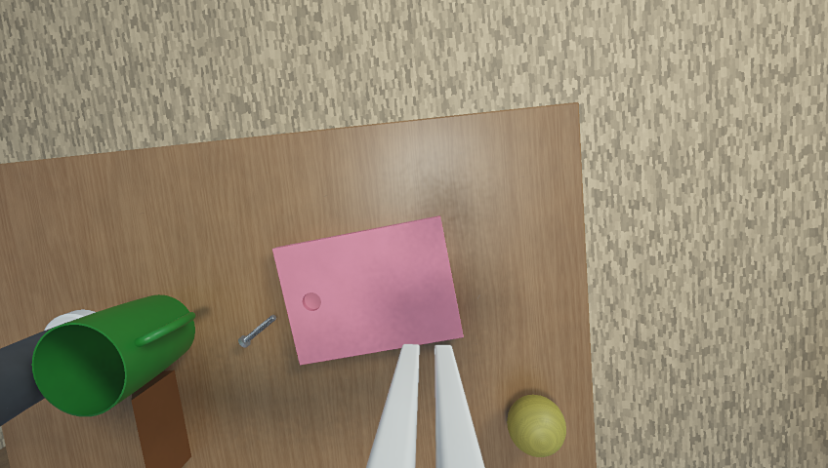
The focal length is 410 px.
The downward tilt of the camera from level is 83 degrees.
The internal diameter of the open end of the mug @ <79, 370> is 4 inches.
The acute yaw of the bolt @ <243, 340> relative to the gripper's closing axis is 40 degrees.
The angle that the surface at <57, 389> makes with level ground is 90 degrees.
